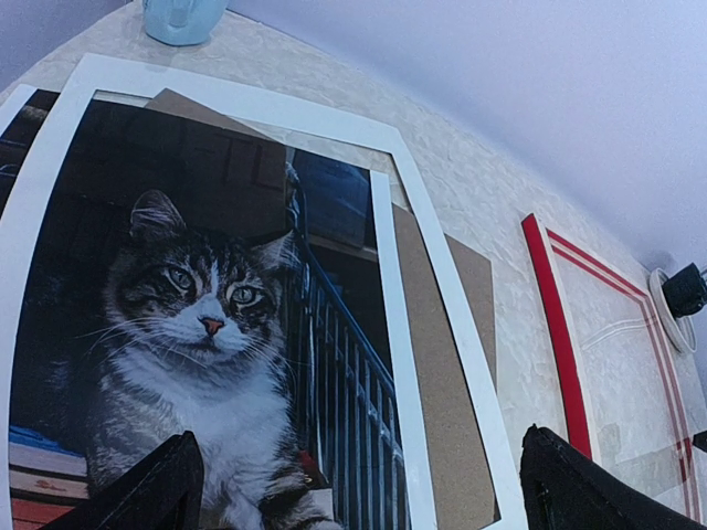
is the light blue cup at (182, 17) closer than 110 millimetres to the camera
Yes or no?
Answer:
no
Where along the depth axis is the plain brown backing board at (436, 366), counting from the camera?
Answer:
about 236 millimetres
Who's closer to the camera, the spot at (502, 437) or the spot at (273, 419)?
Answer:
the spot at (273, 419)
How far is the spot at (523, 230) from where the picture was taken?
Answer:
about 406 millimetres
